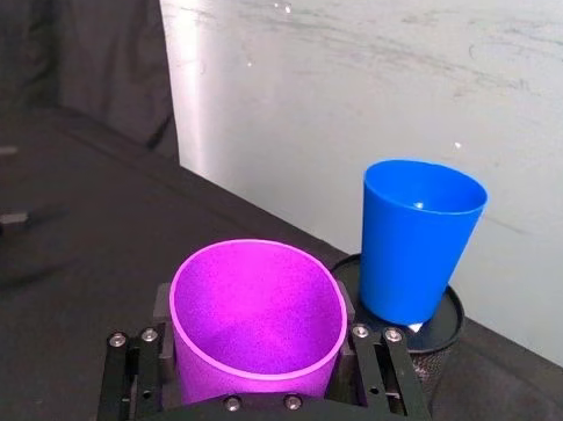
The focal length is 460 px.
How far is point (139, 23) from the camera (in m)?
0.882
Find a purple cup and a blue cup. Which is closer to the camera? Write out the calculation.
Purple cup: at (258, 309), depth ≈ 17.0 cm
Blue cup: at (405, 232), depth ≈ 23.2 cm
Compare the depths: 17.0 < 23.2
Closer: purple cup
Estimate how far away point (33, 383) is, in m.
0.331
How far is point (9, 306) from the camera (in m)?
0.399
